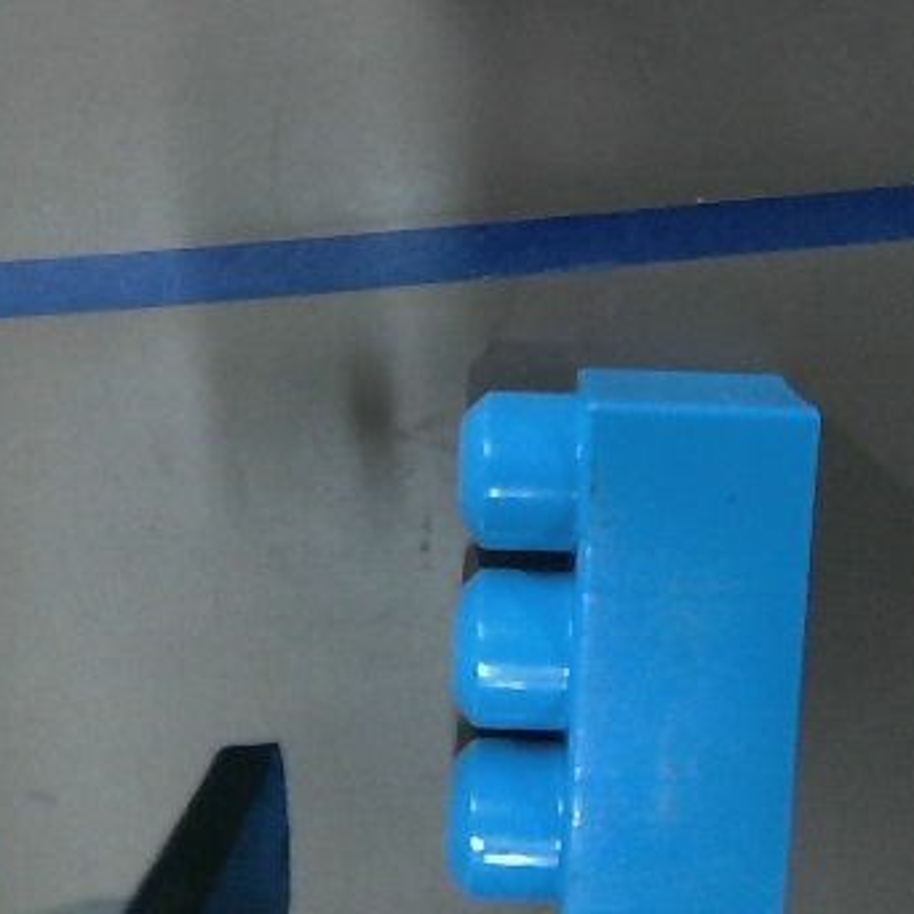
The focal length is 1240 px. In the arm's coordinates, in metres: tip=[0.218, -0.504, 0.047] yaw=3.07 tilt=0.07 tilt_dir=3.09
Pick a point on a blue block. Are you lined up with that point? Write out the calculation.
Blue block: pixel (637, 666)
Going straight down, the gripper lands at: (639, 658)
Error right in the image ≈ 0.000 m
Error up in the image ≈ -0.002 m
Image right, in the arm's axes = (cos(yaw), sin(yaw)) = (cos(3.07), sin(3.07)) = (-0.997, 0.072)
Image up, in the arm's axes = (-sin(yaw), cos(yaw)) = (-0.072, -0.997)
Move = error right * image right + error up * image up = 0.000 * (-0.997, 0.072) + (-0.002) * (-0.072, -0.997) = (0.000, 0.002) m
Target = tip + move = (0.218, -0.504) + (0.000, 0.002) = (0.218, -0.502) m
Distance to move = sqrt(0.000^2 + 0.002^2) = 0.002 m
Lined up (within 0.02 m)? 0.002 < 0.02, so yes
